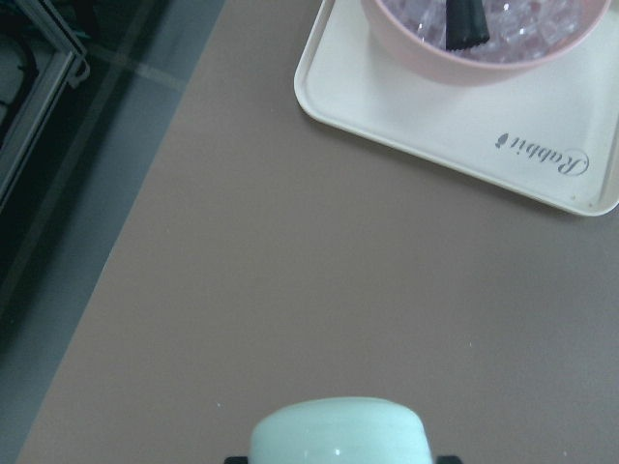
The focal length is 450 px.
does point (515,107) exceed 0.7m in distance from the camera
No
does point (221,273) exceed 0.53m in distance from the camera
No
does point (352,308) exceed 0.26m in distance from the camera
Yes
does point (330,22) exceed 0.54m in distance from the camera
No
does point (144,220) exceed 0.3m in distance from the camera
Yes
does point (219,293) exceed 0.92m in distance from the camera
No
